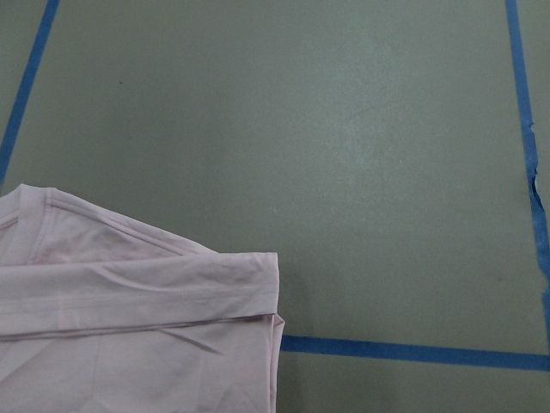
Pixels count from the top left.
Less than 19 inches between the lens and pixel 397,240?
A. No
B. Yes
B
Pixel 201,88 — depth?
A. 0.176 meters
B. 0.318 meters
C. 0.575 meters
B
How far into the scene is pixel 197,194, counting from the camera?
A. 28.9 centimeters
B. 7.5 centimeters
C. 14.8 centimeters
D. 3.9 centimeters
A
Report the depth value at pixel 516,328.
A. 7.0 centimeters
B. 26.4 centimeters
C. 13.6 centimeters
B
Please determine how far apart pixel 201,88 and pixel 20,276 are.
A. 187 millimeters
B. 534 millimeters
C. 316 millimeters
A
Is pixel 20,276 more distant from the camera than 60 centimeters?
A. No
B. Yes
A
